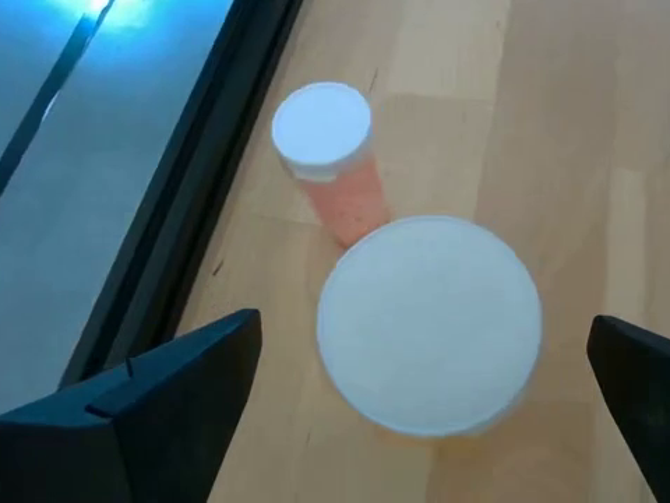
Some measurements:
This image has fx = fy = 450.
Any idea how far the smaller pinkish bottle located at [323, 116] is from the round white cap located at [429, 326], in m?

The segment joining the smaller pinkish bottle located at [323, 116] and the round white cap located at [429, 326] has a length of 0.062 meters.

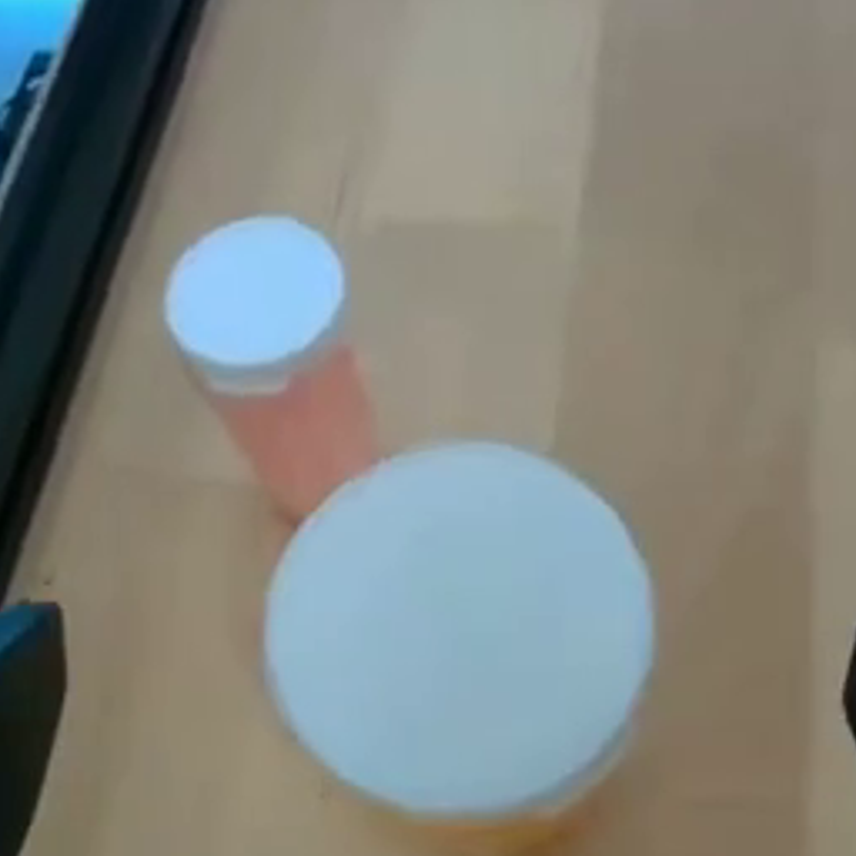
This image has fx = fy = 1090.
Any idea how far the smaller pinkish bottle located at [259, 275] is from the round white cap located at [459, 630], in m?

The segment joining the smaller pinkish bottle located at [259, 275] and the round white cap located at [459, 630] has a length of 0.062 meters.

